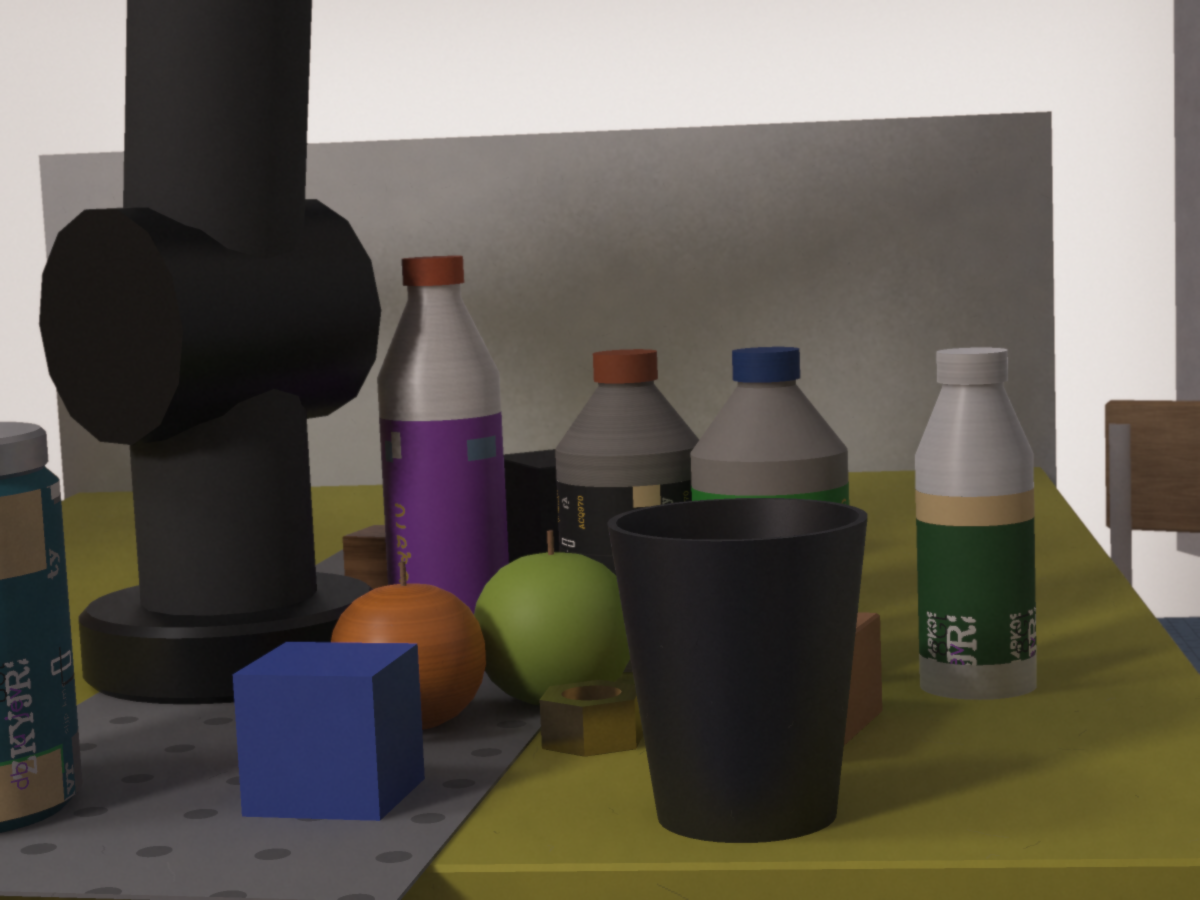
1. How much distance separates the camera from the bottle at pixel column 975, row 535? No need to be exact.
898 millimeters
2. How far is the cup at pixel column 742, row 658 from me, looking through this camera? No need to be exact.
711 millimeters
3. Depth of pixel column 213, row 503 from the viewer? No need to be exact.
963 millimeters
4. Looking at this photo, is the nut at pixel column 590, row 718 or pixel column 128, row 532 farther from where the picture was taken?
pixel column 128, row 532
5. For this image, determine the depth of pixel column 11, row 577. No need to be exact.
759 millimeters
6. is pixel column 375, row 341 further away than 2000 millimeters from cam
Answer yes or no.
no
